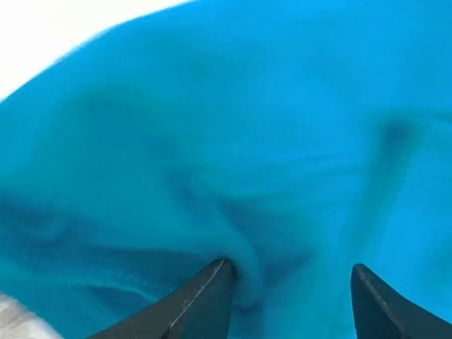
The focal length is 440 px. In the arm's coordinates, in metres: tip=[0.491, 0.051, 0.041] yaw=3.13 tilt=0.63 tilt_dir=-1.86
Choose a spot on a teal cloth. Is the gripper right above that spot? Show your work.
Teal cloth: pixel (430, 115)
Where the gripper would land: (279, 253)
Offset right in the picture: about 0.058 m
Offset up in the picture: about 0.052 m
Picture right, in the arm's axes = (cos(yaw), sin(yaw)) = (cos(3.13), sin(3.13)) = (-1.000, 0.012)
Picture up, in the arm's axes = (-sin(yaw), cos(yaw)) = (-0.012, -1.000)
Move = offset right * picture right + offset up * picture up = 0.058 * (-1.000, 0.012) + 0.052 * (-0.012, -1.000) = (-0.059, -0.051) m
New position = tip + move = (0.491, 0.051) + (-0.059, -0.051) = (0.432, 0.000) m
Distance to move = sqrt((-0.059)^2 + (-0.051)^2) = 0.078 m
Lined up (within 0.02 m)? 0.078 >= 0.02, so no
